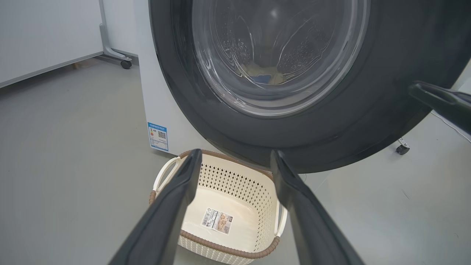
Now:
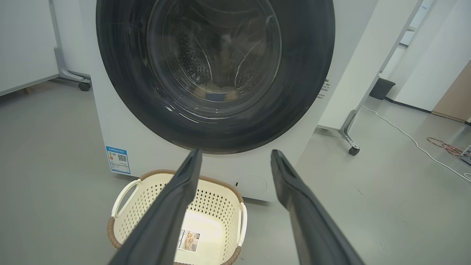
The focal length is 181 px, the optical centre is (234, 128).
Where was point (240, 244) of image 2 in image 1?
[278, 234]
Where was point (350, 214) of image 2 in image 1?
[393, 217]
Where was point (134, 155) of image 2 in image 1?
[173, 133]
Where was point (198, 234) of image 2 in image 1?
[230, 217]
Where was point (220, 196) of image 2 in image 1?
[256, 183]
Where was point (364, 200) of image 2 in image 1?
[410, 204]
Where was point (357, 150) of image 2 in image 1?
[407, 149]
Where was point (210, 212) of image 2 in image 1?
[244, 197]
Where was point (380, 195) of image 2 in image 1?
[429, 201]
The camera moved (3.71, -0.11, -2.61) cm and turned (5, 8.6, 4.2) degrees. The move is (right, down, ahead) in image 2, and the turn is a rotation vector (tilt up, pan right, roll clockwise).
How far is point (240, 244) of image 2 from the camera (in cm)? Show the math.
In image 1: (278, 234)
Lens distortion: small
With the camera's turn undone = (278, 234) rotated by (-5, -8.6, -4.2) degrees = (260, 250)
Shift in x = 260 − 240 = 20 px
Pixels from centre = 260 − 234 = 26 px
Depth = (focal length × move right − pixels from centre × move ahead) / shift = (181 × 3.71 − 26 × (-2.61)) / 20 = (671.51 − (-67.86)) / 20 = 739.37 / 20 = 37.0 cm
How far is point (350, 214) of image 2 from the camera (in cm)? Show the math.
In image 1: (393, 217)
Lens distortion: too large to triangulate
Depth by eye ≈ 69.3 cm
